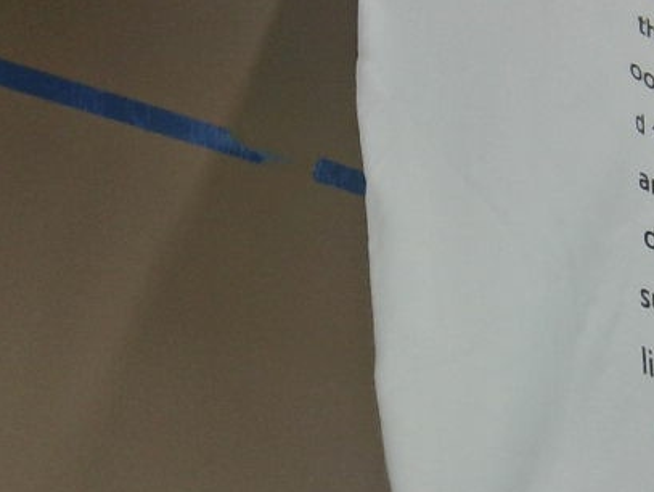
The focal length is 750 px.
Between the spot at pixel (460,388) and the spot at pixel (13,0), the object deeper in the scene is the spot at pixel (13,0).
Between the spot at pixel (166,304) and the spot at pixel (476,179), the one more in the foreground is the spot at pixel (476,179).
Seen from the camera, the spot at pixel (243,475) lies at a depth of 32 cm.
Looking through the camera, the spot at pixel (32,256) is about 31 cm away.
